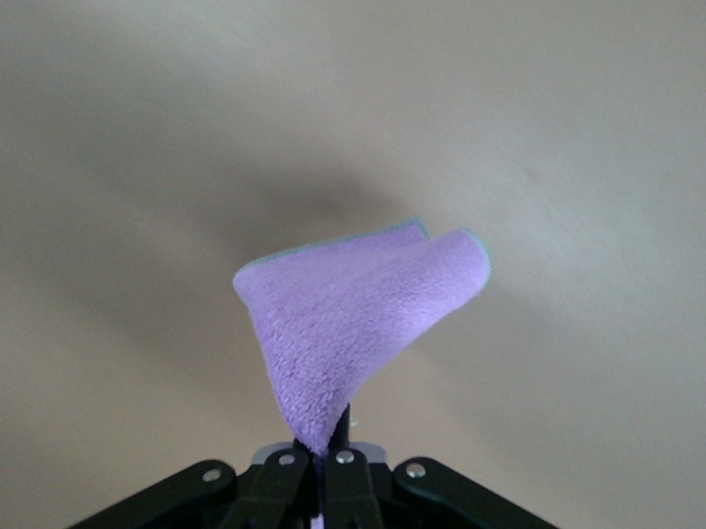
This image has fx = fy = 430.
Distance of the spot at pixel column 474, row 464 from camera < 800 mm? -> yes
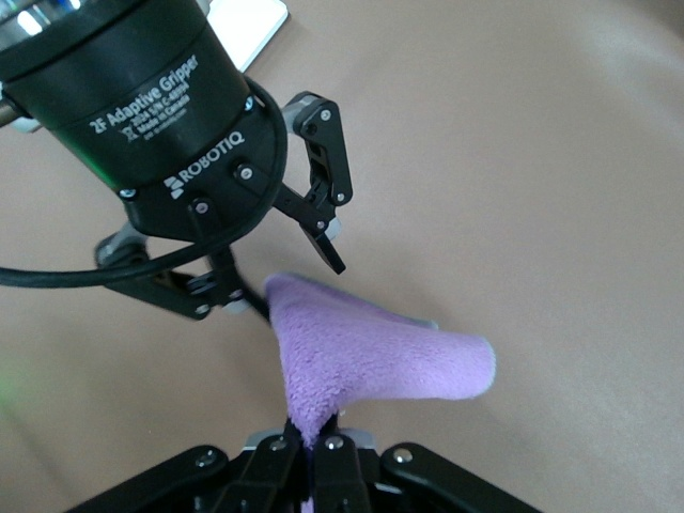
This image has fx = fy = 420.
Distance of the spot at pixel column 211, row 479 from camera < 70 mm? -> no
